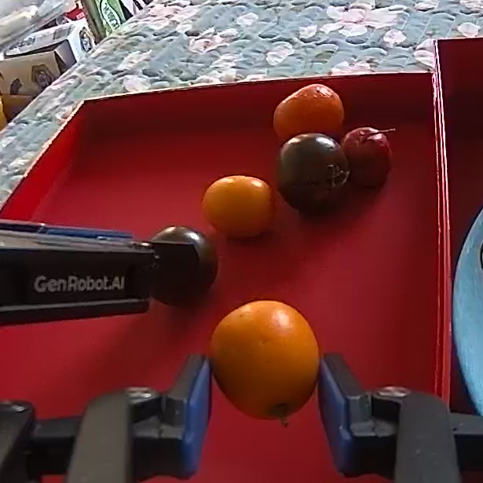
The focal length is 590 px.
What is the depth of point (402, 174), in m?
0.30
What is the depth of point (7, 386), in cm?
25.7
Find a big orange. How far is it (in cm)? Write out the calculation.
Pixel: (266, 357)
Opposite edges: (222, 392), (309, 327)
Span in the image = sqrt((309 - 222)^2 + (392 - 327)^2) = 109 px
Actual span: about 2.6 cm
Distance = focal length * actual span / span in the image = 590 * 2.6 / 109 = 14.1 cm
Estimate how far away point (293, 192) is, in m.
0.29
